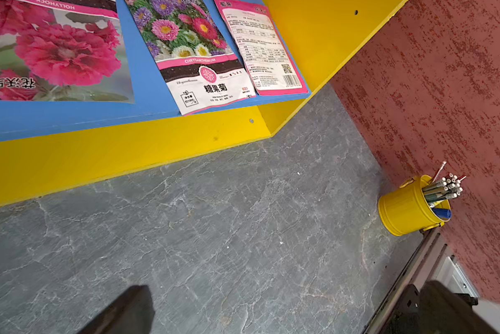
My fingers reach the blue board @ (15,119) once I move 8 inches left, 0 inches up and 5 inches forward.
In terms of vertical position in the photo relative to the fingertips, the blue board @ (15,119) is further up.
